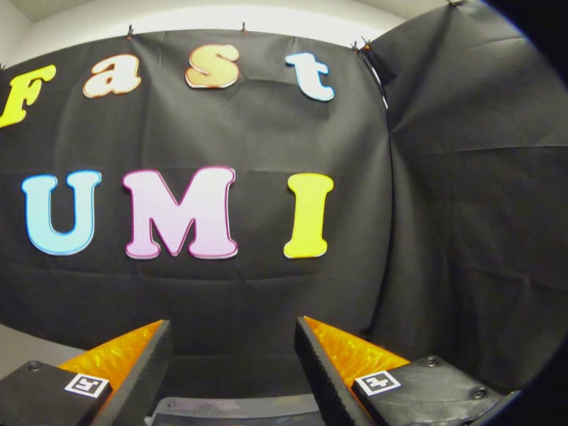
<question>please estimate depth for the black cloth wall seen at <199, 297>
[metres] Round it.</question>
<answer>0.60</answer>
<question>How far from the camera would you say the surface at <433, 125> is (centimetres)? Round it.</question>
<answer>61</answer>
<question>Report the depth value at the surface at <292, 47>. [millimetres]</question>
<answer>644</answer>
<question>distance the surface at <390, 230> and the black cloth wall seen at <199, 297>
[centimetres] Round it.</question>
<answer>62</answer>
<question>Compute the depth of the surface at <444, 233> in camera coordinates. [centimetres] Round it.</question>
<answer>64</answer>
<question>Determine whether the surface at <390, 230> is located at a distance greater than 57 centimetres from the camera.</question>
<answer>Yes</answer>
